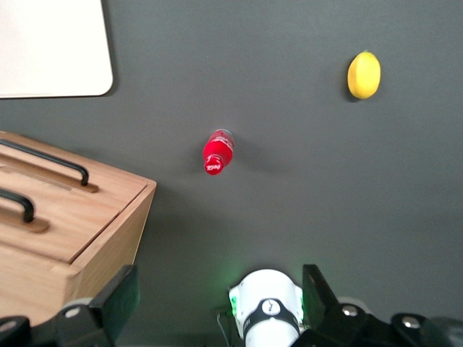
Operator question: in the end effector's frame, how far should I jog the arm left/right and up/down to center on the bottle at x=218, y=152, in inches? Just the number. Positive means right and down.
[-1, -2]
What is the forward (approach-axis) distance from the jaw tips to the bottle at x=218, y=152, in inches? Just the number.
12
